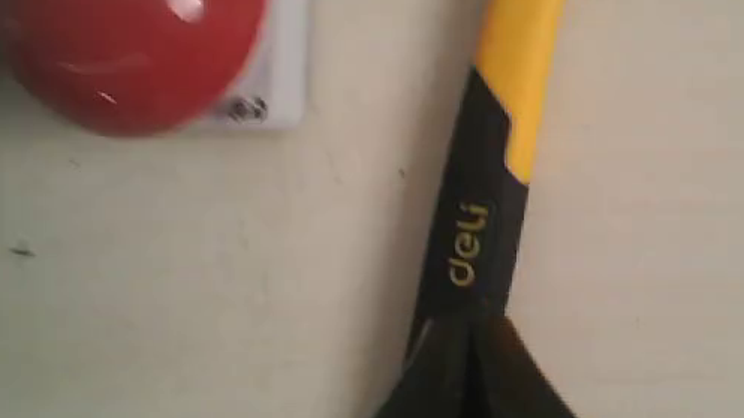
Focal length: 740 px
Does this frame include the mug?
No.
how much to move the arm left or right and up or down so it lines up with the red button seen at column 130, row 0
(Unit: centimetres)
left 10.1 / up 4.2
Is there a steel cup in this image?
No.
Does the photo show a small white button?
No.
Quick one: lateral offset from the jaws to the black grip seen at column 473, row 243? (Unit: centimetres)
right 0.4
